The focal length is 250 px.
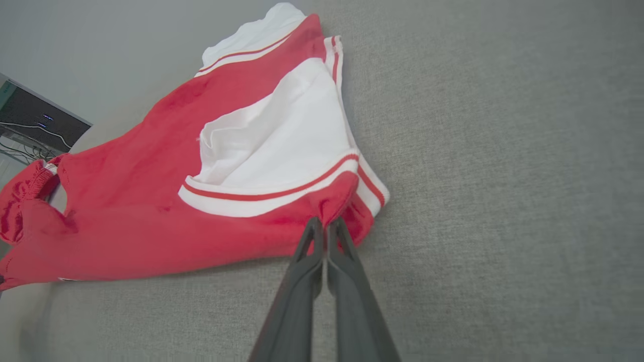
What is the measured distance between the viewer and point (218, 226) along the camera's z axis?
0.522ft

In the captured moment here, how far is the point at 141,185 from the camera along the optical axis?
24.1cm

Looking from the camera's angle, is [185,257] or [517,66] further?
[185,257]

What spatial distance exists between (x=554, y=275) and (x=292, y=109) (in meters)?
0.162

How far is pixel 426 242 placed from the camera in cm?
12.4

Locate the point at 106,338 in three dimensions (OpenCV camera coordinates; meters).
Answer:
(-0.186, 0.137, 0.206)

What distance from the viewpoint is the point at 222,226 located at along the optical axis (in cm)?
15.8

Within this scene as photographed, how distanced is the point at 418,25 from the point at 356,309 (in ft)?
0.694

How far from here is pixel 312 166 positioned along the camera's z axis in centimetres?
13.7

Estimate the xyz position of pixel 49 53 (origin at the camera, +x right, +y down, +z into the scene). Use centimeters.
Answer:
(-79.2, -37.2, 67.7)

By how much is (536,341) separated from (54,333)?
0.418 metres

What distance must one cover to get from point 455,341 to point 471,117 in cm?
11.5

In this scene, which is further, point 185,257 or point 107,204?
point 107,204

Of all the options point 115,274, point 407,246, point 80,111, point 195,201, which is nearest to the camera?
point 407,246

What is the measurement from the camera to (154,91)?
0.395m

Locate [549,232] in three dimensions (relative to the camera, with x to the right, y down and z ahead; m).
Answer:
(0.099, 0.023, 0.105)

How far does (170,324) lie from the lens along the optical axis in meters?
0.177

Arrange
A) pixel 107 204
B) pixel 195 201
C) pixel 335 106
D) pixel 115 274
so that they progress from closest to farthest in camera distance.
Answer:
pixel 335 106 → pixel 195 201 → pixel 115 274 → pixel 107 204

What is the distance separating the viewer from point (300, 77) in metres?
0.177

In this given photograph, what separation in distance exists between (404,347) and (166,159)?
0.250 m

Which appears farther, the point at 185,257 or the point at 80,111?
the point at 80,111

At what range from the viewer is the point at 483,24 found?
0.542ft

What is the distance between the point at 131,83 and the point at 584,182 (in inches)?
41.34
